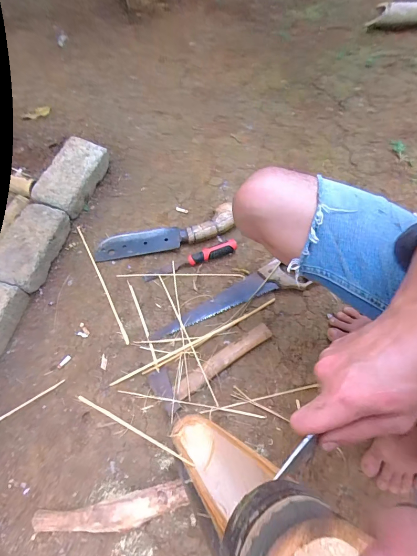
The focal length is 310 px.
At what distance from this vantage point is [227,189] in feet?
2.819

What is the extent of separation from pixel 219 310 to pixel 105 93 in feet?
2.842

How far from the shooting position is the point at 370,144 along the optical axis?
91.3cm

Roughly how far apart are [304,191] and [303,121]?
2.166 feet

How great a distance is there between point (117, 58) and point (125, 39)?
97 millimetres

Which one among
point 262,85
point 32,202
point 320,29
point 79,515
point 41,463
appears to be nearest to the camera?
point 79,515

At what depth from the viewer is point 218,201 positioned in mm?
841

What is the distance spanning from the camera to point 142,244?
0.781m

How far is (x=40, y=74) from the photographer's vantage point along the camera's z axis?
3.766 feet

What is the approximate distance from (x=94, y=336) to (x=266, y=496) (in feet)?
1.914

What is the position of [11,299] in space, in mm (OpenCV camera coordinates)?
(-426, 46, 671)

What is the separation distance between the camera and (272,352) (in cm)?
66.9

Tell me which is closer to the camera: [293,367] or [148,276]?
[293,367]

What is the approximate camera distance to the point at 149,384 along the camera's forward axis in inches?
25.42

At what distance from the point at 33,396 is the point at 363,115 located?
1173mm

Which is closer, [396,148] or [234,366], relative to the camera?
[234,366]

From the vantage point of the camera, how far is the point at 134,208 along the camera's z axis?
847 millimetres

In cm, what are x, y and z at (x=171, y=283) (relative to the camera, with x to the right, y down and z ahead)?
(-8.7, 1.3, 74.1)

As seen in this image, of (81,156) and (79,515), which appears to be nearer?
(79,515)

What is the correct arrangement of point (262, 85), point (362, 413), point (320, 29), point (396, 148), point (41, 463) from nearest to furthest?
point (362, 413) < point (41, 463) < point (396, 148) < point (262, 85) < point (320, 29)

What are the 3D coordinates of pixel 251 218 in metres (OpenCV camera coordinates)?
(0.065, -0.090, 0.473)

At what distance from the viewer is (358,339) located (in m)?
0.259

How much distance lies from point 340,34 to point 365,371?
1371mm
